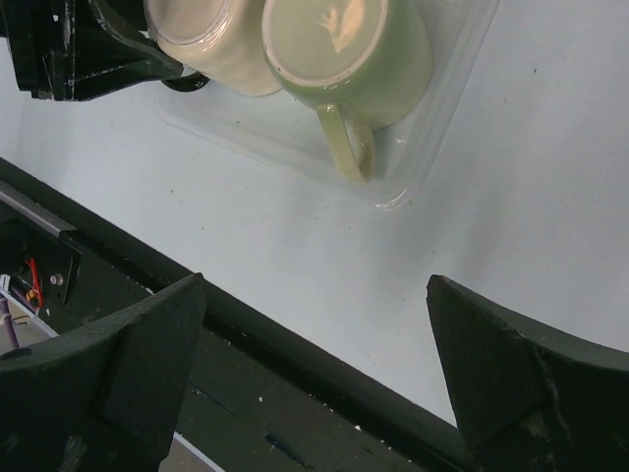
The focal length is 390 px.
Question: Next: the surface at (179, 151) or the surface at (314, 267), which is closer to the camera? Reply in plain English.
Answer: Comparing how far the surface at (179, 151) and the surface at (314, 267) are from the camera, the nearer is the surface at (314, 267).

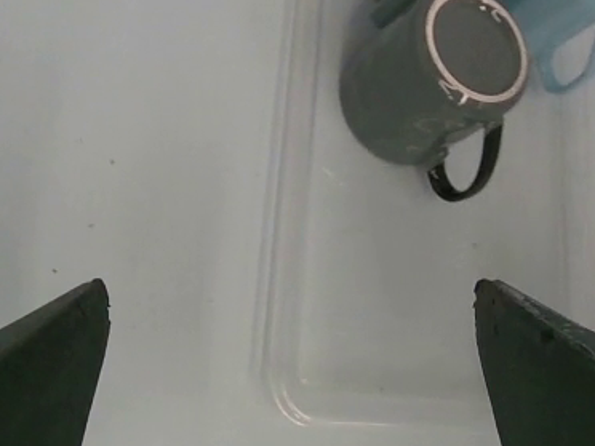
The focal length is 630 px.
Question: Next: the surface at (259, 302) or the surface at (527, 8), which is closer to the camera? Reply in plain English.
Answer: Comparing how far the surface at (259, 302) and the surface at (527, 8) are from the camera, the nearer is the surface at (259, 302).

